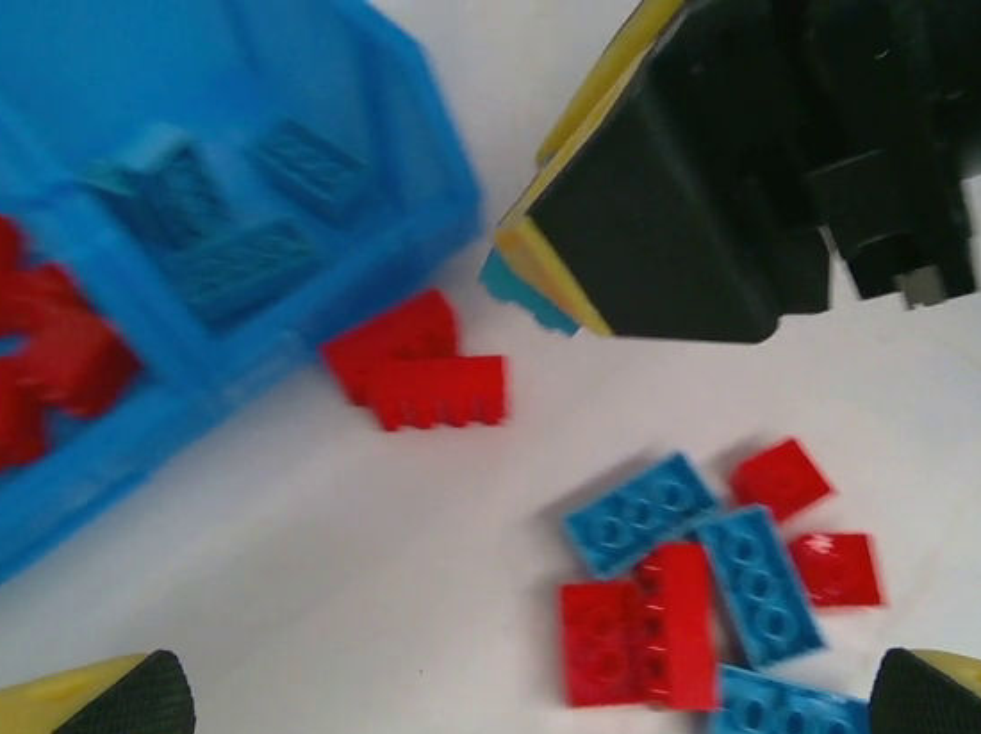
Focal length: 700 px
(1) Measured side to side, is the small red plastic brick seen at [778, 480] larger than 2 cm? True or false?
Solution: True.
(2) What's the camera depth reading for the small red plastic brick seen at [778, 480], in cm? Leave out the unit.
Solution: 30.9
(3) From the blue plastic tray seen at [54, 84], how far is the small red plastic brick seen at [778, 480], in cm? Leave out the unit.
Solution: 42.7
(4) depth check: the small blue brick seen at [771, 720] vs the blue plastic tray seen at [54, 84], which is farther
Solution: blue plastic tray
